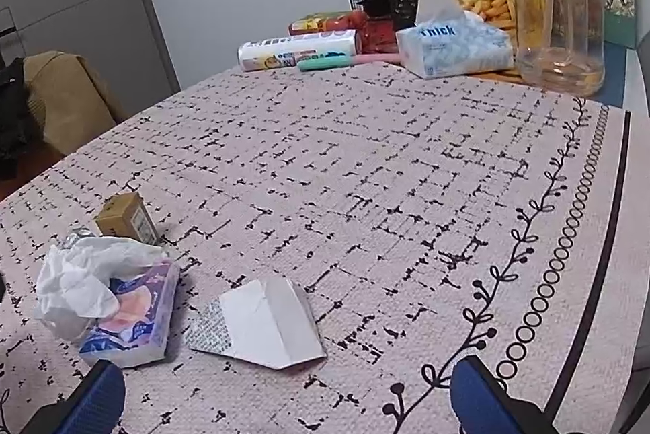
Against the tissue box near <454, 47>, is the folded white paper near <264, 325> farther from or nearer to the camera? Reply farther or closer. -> closer
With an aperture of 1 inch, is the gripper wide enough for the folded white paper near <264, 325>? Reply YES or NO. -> NO.
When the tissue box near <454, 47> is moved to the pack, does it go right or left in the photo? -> left
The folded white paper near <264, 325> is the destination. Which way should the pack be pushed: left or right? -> right
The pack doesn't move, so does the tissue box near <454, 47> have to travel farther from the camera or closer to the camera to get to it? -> closer
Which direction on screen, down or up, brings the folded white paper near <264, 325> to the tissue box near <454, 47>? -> up
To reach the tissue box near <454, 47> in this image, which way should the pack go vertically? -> up
